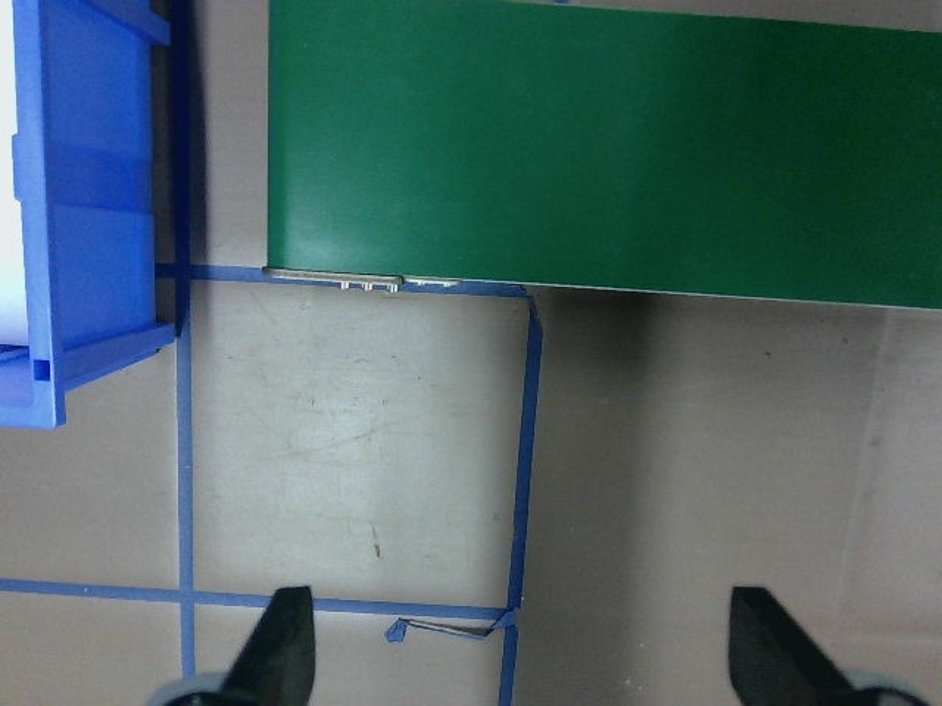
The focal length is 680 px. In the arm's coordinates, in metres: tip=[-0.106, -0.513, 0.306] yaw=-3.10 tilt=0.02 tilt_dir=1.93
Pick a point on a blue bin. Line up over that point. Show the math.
Blue bin: at (83, 147)
Where the gripper would land: (493, 380)
Gap right in the image ≈ -0.215 m
Gap up in the image ≈ 0.145 m
Image right, in the arm's axes = (cos(yaw), sin(yaw)) = (cos(-3.10), sin(-3.10)) = (-0.999, -0.042)
Image up, in the arm's axes = (-sin(yaw), cos(yaw)) = (0.042, -0.999)
Move = gap right * image right + gap up * image up = -0.215 * (-0.999, -0.042) + 0.145 * (0.042, -0.999) = (0.221, -0.136) m
Target = tip + move = (-0.106, -0.513) + (0.221, -0.136) = (0.115, -0.649) m
Distance to move = sqrt(0.221^2 + (-0.136)^2) = 0.259 m
Lined up to begin with (within 0.02 m)? 0.259 >= 0.02, so no
